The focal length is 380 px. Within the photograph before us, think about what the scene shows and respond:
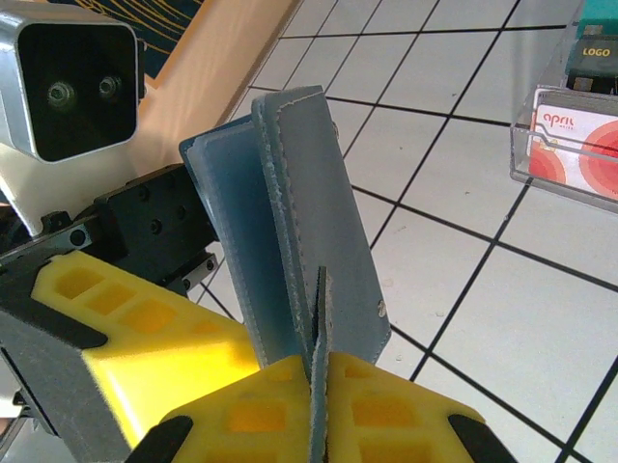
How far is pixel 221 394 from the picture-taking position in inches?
2.79

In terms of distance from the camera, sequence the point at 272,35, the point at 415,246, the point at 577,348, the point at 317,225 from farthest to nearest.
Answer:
1. the point at 272,35
2. the point at 415,246
3. the point at 577,348
4. the point at 317,225

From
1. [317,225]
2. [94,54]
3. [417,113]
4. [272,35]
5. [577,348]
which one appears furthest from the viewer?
[272,35]

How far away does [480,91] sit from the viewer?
35.6 centimetres

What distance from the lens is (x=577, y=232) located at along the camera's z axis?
0.858 ft

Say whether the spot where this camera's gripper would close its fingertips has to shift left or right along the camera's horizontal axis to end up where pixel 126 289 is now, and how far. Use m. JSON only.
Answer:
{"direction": "left", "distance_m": 0.050}

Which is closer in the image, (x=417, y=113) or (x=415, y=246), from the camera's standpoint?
(x=415, y=246)

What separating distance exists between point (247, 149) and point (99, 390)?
0.06m

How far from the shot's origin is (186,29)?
0.65 metres

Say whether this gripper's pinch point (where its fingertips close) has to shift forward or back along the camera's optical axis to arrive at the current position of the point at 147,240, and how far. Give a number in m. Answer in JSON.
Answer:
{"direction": "forward", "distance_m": 0.069}

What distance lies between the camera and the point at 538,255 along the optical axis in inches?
10.70

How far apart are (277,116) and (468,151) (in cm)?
30.5

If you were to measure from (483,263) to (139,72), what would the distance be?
0.864ft

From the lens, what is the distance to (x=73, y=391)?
89 mm

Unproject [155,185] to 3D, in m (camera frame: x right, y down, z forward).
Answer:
(-0.067, -0.022, 0.166)

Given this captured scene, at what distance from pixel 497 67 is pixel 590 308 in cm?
23.4

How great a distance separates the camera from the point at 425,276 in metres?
0.32

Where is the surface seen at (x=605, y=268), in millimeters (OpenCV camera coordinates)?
(192, 21, 243)

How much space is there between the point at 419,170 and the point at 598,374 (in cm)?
21.3

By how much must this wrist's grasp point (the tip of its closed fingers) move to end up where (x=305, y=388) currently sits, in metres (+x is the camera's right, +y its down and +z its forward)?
(-0.003, -0.005, -0.020)

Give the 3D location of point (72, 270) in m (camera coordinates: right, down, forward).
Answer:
(-0.064, 0.010, 0.103)

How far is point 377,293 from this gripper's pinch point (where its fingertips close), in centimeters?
5.9

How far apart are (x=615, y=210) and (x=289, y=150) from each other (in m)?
0.27

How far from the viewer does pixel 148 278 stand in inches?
6.47

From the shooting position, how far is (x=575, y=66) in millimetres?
257

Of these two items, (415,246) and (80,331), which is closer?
(80,331)

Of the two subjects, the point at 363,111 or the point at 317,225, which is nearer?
the point at 317,225
